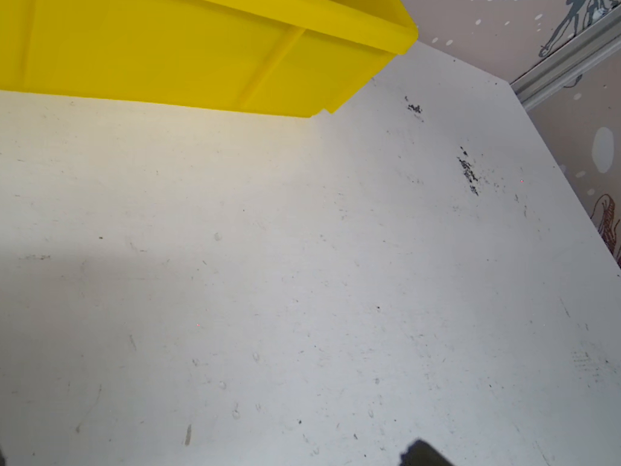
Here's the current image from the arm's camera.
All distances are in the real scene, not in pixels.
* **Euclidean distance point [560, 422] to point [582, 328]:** 14.6cm
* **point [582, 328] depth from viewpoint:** 51.6cm
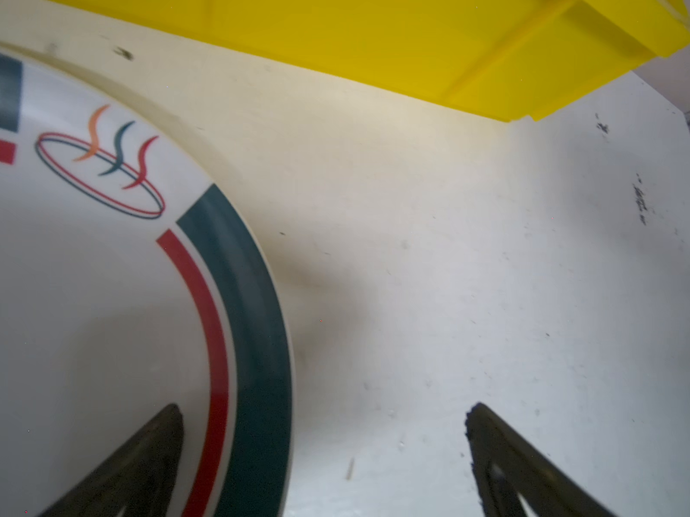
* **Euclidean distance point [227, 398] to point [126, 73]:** 12.9cm
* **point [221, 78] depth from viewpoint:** 13.3cm
